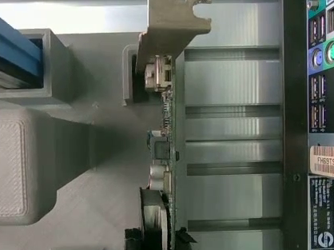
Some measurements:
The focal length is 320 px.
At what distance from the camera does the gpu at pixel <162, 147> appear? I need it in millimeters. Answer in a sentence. The camera is separated from the gpu at pixel <162, 147> by 147mm.
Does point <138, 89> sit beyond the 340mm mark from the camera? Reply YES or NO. NO
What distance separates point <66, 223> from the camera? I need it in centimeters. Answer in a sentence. In this image, the depth of point <66, 223> is roughly 21.1cm.
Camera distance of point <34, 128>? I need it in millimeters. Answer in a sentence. The camera is separated from point <34, 128> by 77mm.
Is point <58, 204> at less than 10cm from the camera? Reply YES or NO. NO
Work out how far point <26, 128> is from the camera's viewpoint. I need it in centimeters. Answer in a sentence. Point <26, 128> appears at a camera distance of 7.4cm.
